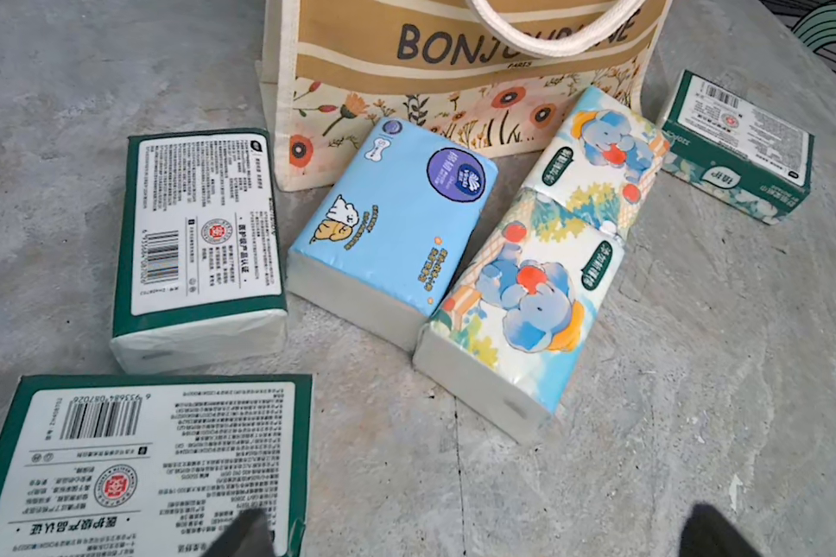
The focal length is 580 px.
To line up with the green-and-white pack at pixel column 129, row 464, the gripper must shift left.
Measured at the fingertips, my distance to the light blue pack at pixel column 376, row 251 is eleven inches.
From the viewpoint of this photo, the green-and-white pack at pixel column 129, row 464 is eleven inches away.
